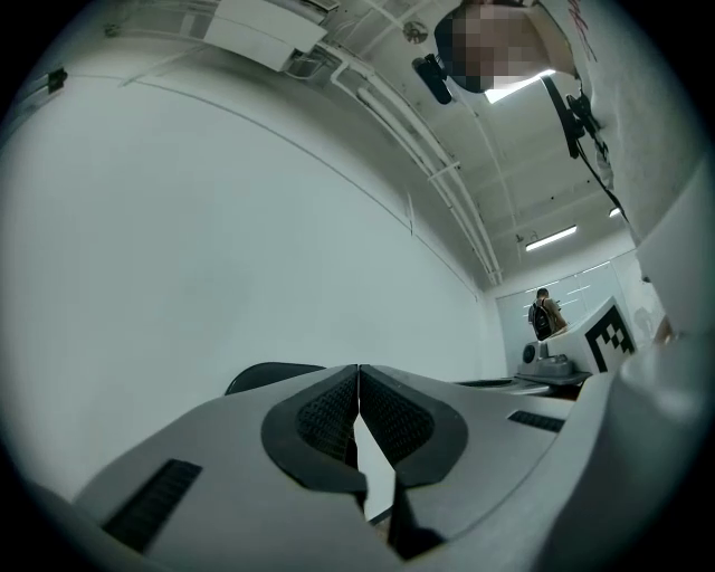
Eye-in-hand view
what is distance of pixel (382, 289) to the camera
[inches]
approx. 37.7 in

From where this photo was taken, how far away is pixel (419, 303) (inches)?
approx. 47.3 in

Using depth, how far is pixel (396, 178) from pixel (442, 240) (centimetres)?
approx. 100.3 cm

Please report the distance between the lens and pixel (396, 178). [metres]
approx. 1.586 m

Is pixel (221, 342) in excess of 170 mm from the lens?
yes

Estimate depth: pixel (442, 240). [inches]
approx. 79.9 in

